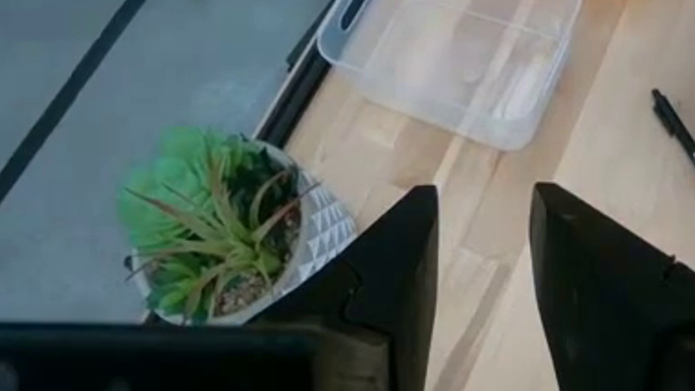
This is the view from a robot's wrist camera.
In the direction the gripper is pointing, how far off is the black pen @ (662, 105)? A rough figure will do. 38 cm
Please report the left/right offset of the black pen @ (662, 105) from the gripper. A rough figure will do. right by 19 cm
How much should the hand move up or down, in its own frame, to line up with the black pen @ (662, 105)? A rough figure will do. down by 11 cm
